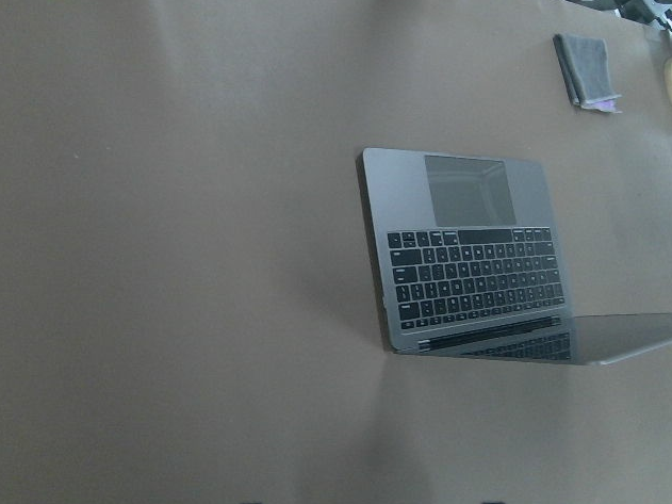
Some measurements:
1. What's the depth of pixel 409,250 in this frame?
Approximately 496 millimetres
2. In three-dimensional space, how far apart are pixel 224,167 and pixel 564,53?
Approximately 613 millimetres
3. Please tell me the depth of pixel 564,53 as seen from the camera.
Approximately 760 millimetres
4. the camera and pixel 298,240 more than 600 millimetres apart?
No
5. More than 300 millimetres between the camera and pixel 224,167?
Yes
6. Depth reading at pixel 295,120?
Approximately 458 millimetres
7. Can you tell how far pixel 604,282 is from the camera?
Approximately 683 millimetres
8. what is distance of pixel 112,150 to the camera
Approximately 356 millimetres
